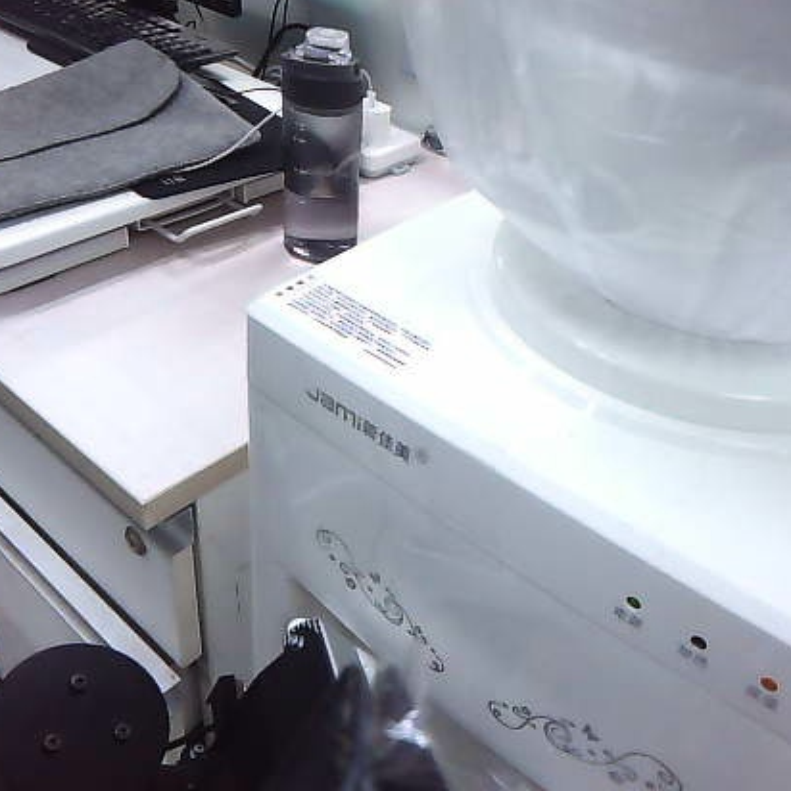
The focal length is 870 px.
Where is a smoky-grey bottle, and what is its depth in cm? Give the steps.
Pixel: (321, 148)
Opposite edges: (283, 144), (361, 144)
Size in pixels = 361 - 283 = 78 px
Physical size ≈ 7.0 cm
Distance from the camera = focal length · physical size / size in pixels = 870 · 7.0 / 78 = 78.1 cm
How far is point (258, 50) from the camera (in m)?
1.14
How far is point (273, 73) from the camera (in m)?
1.11
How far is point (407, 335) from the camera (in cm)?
37.6
